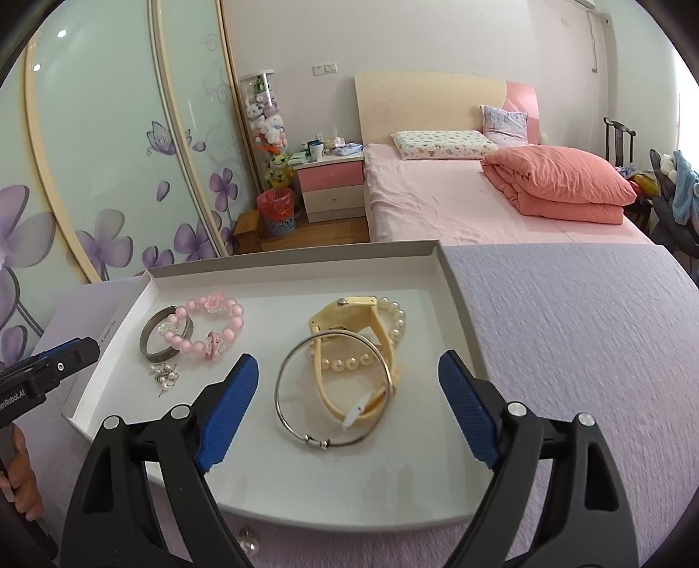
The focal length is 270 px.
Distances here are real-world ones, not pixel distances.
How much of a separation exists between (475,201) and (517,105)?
1.395 m

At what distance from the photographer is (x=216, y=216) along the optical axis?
1437 mm

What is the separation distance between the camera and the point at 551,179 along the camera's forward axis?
750mm

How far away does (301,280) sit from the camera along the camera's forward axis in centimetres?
24.9

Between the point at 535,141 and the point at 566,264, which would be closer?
the point at 566,264

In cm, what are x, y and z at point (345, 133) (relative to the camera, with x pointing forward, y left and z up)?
(180.2, 2.8, 112.2)

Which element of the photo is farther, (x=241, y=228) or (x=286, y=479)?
(x=241, y=228)

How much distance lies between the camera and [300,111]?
1.692 meters

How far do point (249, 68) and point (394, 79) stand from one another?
108.0 cm

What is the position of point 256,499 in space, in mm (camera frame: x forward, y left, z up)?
(110, 53, -124)

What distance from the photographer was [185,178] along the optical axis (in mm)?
1140

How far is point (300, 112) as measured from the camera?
5.575ft

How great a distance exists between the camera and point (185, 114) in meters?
1.031

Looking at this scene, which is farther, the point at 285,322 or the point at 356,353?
the point at 285,322

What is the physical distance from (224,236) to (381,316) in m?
1.565

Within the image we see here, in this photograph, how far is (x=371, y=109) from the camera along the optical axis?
63.89 inches

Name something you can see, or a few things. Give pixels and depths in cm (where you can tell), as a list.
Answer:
- lilac cloth [568, 328]: 16.8 cm
- pink bead bracelet [236, 323]
- pearl bracelet [350, 363]
- thin silver bangle [284, 393]
- white tray [455, 280]: 18.5 cm
- yellow watch [350, 313]: 17.1 cm

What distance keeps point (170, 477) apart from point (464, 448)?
0.143 metres
